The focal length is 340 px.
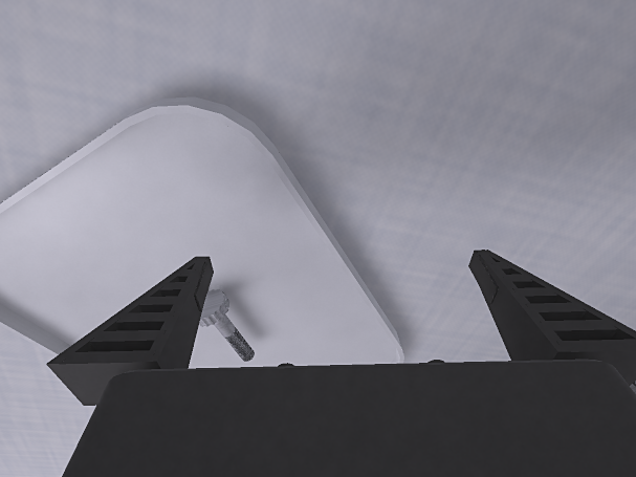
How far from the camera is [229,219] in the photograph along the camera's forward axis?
0.498ft

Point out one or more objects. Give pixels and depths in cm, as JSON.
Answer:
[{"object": "tray", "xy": [172, 219], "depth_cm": 15.0}, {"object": "bolt", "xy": [225, 327], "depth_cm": 17.6}]

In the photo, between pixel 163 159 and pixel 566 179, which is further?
pixel 566 179

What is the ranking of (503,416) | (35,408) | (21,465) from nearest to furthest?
(503,416) → (35,408) → (21,465)

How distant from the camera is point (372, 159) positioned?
14.2 centimetres

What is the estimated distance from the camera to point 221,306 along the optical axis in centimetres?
16.6

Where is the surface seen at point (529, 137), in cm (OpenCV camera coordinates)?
(8.8, -4.2, 14.1)

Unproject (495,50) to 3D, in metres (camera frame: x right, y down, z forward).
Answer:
(0.063, -0.067, 0.121)

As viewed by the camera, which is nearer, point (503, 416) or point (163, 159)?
point (503, 416)

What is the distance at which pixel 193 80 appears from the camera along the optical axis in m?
0.120

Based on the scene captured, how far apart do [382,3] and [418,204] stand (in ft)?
0.267

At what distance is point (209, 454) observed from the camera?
0.060 metres

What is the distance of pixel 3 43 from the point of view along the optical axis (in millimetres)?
109

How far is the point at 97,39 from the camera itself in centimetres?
11.0

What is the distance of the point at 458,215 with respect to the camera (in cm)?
16.2

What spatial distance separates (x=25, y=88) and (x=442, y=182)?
0.165m

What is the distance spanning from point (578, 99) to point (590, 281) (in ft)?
0.377

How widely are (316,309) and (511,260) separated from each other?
0.109 meters
